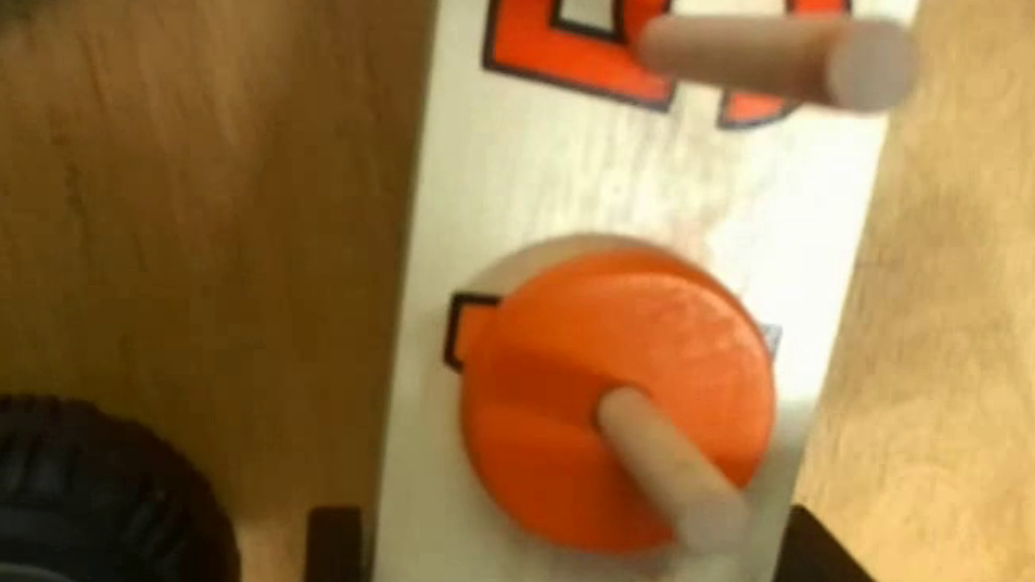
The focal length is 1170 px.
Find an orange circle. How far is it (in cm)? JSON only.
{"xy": [622, 319], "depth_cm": 13.8}
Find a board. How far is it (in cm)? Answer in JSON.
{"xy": [587, 155], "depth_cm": 13.7}
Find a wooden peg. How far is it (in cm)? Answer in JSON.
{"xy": [834, 64], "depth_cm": 8.6}
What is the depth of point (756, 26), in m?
0.10
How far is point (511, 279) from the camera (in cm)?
14.3
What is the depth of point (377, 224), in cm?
19.0
